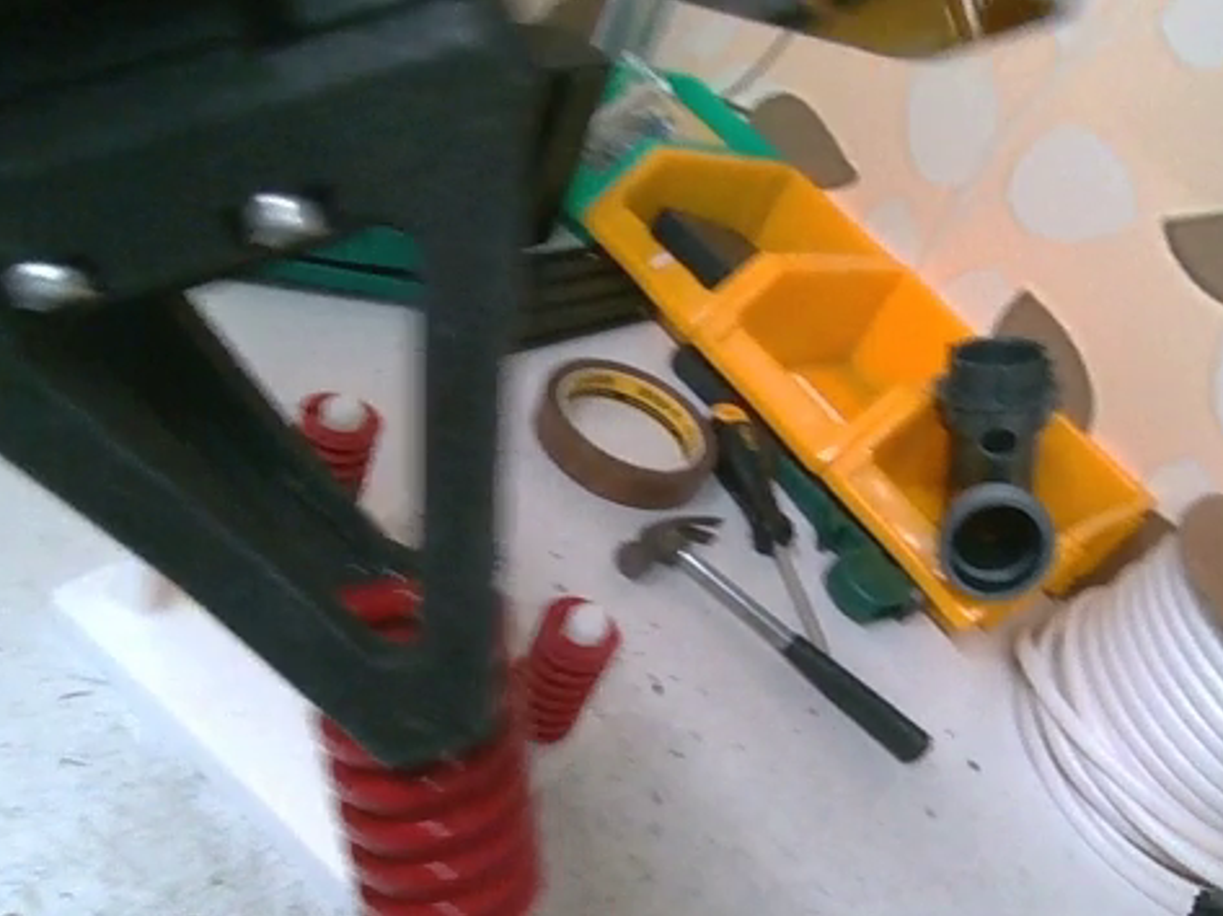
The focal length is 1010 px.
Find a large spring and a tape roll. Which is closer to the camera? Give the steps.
Large spring: at (443, 842), depth ≈ 15.3 cm
Tape roll: at (598, 472), depth ≈ 49.9 cm
Compare the depths: 15.3 < 49.9
Closer to the camera: large spring
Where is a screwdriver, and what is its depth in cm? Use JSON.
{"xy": [743, 448], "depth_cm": 54.1}
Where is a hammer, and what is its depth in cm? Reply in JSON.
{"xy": [668, 544], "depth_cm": 48.2}
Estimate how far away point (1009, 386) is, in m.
0.51
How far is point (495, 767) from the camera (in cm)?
15.4
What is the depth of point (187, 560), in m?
0.11
